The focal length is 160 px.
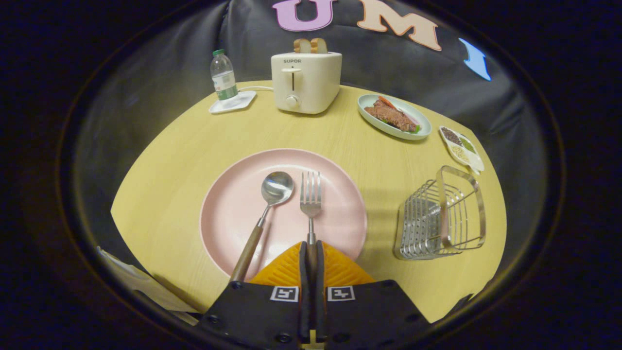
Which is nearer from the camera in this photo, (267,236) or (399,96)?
(267,236)

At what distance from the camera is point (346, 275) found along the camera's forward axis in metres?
0.086

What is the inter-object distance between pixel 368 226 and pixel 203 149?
1.222ft

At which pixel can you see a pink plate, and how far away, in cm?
(233, 204), 20.9 cm

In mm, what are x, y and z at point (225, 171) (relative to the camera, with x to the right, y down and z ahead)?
(-131, -16, 210)

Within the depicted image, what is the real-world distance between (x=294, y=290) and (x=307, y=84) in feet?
1.147

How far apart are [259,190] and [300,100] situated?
0.765ft

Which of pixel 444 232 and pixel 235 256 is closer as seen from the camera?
pixel 444 232

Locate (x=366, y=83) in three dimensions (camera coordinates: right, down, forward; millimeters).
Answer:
(214, -456, 501)

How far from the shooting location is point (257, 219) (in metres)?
0.202

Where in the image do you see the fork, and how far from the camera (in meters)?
(310, 197), 0.200 meters

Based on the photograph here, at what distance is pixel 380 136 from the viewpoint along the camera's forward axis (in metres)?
0.311

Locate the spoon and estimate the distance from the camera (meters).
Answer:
[272,194], 0.215 meters

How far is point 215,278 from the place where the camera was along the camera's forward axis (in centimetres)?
15.4

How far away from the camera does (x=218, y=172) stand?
25.5 centimetres

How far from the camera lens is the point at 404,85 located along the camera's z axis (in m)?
0.436

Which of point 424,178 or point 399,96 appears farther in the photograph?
point 399,96

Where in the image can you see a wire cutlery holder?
(440, 216)

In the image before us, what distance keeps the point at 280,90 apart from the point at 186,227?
0.364 m

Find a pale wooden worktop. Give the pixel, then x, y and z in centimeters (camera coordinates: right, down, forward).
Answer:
(194, 146), at (-29.1, -9.9, 29.8)

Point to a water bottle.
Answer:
[223, 75]

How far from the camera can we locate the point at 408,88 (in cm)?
44.0

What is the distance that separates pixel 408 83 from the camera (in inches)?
16.55
